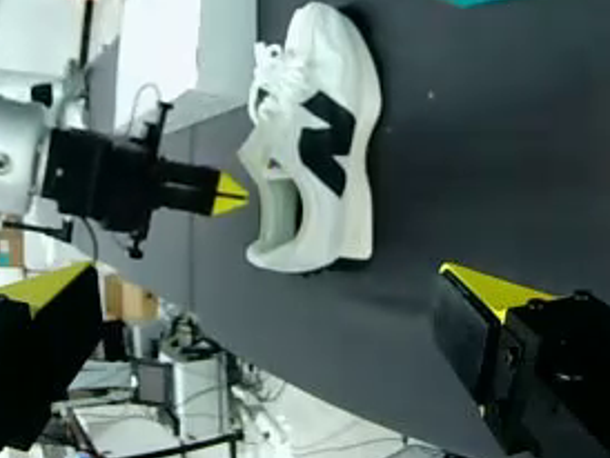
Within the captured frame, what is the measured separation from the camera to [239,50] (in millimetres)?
623

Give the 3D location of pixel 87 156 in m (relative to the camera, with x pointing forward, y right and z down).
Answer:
(0.349, -0.174, -0.052)

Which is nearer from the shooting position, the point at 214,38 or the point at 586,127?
the point at 586,127

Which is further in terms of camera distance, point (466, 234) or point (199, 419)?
point (199, 419)

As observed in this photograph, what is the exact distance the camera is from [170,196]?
41.2 cm

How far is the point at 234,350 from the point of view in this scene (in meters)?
0.735

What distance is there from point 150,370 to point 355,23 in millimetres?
1928

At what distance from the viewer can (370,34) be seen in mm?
471

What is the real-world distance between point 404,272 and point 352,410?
0.628ft

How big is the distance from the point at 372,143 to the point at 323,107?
0.219 ft

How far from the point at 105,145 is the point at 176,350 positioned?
2.019 m

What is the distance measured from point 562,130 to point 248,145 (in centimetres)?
29.6

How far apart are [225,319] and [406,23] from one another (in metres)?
0.528

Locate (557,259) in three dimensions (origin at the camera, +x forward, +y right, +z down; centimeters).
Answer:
(33.7, 19.8, 3.5)

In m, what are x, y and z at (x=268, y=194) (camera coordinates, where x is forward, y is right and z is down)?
(0.485, -0.038, -0.036)

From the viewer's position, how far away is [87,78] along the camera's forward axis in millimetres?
1482

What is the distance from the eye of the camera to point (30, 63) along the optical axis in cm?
392.3

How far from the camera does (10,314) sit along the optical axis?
0.075 m

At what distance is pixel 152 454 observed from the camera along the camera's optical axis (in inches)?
76.58

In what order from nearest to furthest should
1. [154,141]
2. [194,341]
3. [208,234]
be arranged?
[154,141], [208,234], [194,341]

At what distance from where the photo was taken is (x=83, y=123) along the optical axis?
147.3cm

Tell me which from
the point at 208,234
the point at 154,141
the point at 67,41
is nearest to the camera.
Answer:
the point at 154,141

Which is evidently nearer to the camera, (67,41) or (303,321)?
(303,321)
